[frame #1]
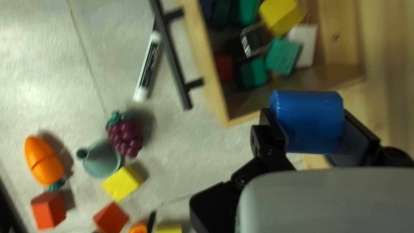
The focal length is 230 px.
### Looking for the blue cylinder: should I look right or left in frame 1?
right

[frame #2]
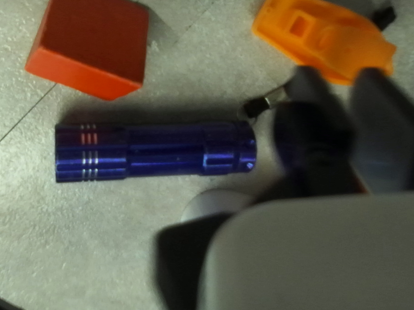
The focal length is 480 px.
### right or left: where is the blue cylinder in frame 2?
left

